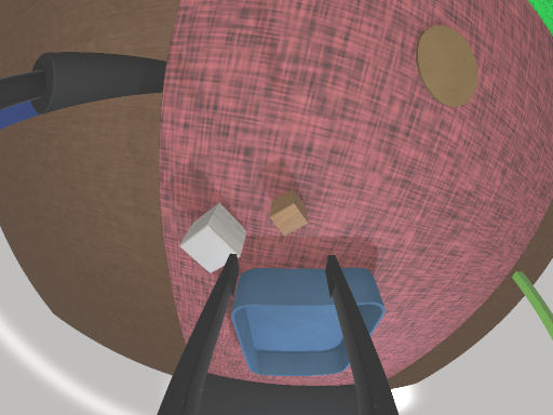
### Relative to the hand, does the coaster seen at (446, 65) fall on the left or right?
Right

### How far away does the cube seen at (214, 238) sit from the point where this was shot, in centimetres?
About 19.9 cm

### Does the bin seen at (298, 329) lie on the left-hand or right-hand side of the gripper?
Right

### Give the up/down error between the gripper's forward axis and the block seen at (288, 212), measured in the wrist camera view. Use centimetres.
Up: 0.4 cm

